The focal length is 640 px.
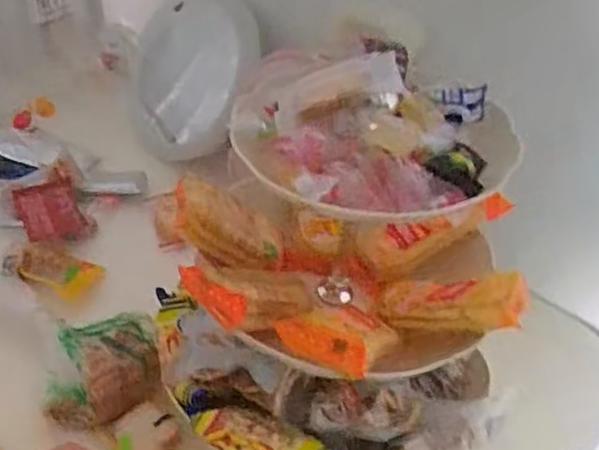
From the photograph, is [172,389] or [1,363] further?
[1,363]

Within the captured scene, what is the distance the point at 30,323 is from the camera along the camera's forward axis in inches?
19.16

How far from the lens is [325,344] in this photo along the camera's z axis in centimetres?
33.6

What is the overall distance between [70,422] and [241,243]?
18.6 centimetres

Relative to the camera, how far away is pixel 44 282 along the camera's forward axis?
0.53 m

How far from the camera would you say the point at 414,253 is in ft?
1.49

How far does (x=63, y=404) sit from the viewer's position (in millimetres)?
439

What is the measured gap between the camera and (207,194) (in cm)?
41.6

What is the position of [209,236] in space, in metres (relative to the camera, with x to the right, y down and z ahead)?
(-0.058, 0.008, 0.411)

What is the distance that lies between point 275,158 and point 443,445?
0.20 m

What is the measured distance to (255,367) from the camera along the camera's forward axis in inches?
16.01

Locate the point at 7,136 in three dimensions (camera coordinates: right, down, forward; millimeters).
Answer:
(-317, -98, 673)

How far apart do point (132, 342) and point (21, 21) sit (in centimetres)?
44.2

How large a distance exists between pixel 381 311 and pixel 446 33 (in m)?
0.50

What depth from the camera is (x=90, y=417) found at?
443mm

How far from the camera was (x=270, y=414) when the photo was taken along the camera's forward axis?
0.41 metres

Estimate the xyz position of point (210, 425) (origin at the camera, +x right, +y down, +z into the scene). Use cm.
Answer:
(-5.5, 12.6, 38.9)

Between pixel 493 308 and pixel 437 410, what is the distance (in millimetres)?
80

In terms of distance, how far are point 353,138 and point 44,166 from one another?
1.305ft
